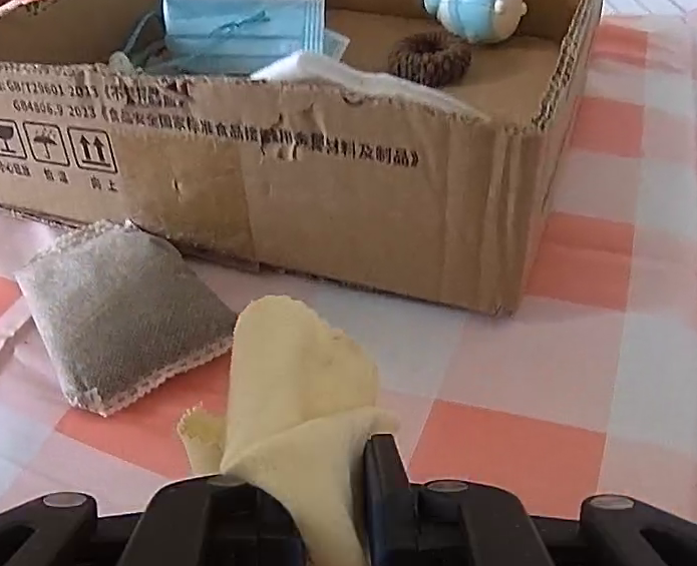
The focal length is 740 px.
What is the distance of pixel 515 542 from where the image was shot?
81mm

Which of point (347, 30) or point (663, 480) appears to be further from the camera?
point (347, 30)

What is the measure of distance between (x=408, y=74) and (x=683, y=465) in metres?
0.23

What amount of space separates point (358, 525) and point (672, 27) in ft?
1.58

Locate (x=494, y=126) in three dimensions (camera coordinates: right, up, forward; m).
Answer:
(0.042, 0.045, 0.210)

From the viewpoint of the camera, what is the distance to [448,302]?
259mm

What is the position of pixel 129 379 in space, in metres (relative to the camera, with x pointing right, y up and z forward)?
(-0.072, -0.032, 0.239)

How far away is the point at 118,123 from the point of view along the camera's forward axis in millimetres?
261

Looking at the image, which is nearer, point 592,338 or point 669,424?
point 669,424

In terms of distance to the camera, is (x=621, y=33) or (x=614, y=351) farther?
(x=621, y=33)

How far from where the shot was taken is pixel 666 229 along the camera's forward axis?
29.8 cm

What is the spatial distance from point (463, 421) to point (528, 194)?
72mm

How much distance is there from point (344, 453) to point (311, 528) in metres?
0.01

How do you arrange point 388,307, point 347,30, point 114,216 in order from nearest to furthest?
point 388,307 → point 114,216 → point 347,30

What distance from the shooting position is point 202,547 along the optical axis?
79mm

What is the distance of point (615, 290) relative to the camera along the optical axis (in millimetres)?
269

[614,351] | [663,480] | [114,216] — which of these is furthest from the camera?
[114,216]

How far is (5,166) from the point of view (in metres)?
0.30

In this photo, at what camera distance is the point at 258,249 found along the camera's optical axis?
27.7 centimetres

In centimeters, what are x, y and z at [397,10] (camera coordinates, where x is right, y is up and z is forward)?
(3.1, 17.2, 45.1)

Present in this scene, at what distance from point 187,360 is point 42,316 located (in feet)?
0.20

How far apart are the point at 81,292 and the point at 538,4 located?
312 millimetres

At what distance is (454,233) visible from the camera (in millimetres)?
239
